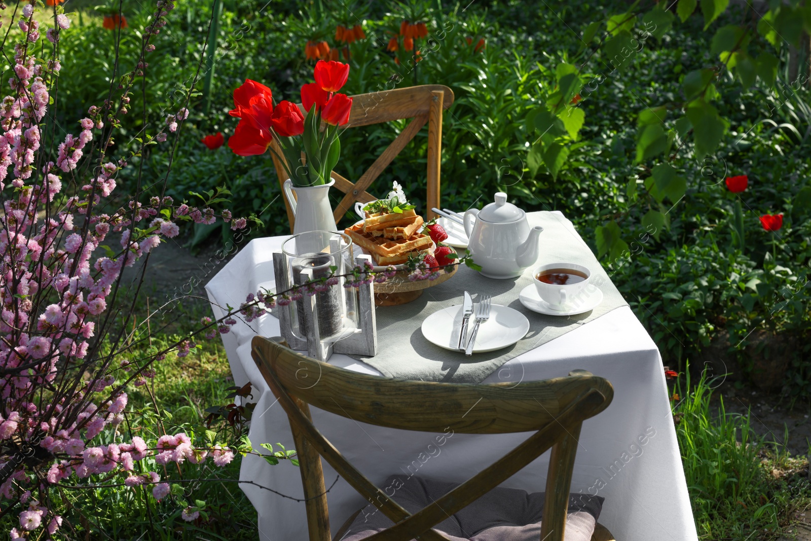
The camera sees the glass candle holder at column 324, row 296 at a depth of 1.9 m.
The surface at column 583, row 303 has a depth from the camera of 2.0 m.
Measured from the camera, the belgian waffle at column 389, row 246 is 2.1 m away.
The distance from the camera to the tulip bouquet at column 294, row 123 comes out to 2.0 m.
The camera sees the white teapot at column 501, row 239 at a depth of 2.1 m.
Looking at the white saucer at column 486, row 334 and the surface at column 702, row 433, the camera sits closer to the white saucer at column 486, row 334.
